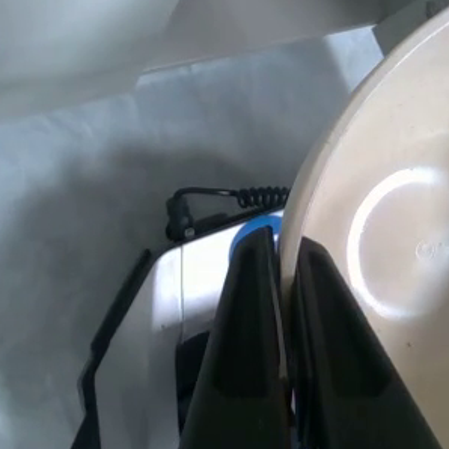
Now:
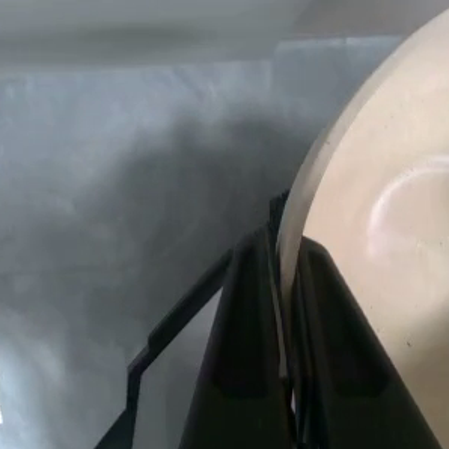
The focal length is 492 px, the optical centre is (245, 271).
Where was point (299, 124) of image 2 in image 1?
[170, 145]
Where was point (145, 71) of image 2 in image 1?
[21, 123]
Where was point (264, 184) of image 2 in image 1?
[153, 202]
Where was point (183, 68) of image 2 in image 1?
[55, 114]
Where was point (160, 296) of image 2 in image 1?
[84, 323]
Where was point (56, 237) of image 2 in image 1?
out of view
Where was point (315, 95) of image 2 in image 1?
[177, 116]
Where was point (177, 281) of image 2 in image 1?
[96, 305]
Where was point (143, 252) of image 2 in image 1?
[58, 286]
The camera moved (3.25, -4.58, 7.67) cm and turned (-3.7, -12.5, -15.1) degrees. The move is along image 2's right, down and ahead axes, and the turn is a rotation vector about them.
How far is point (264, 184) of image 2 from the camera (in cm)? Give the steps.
Same point in image 1: (153, 202)
Lens distortion: small
Without the rotation = (153, 202) rotated by (3.7, 12.5, 15.1) degrees = (285, 163)
Disparity in x = 285 - 264 = 21 px
Pixels from centre = 285 - 245 = 40 px
Depth = (focal length * move right - pixels from centre * move ahead) / disparity = (492 * 3.25 - 40 * 7.67) / 21 = (1599 - 306.8) / 21 = 1292.2 / 21 = 61.5 cm
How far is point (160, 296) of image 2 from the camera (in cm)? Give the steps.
Same point in image 1: (84, 323)
Lens distortion: small
Without the rotation = (84, 323) rotated by (3.7, 12.5, 15.1) degrees = (192, 262)
Disparity in y = 262 - 296 = -34 px
Pixels from centre = 262 - 271 = -9 px
Depth = (focal length * move down - pixels from centre * move ahead) / disparity = (492 * (-4.58) - (-9) * 7.67) / (-34) = (-2253.36 - (-69.03)) / (-34) = -2184.33 / (-34) = 64.2 cm
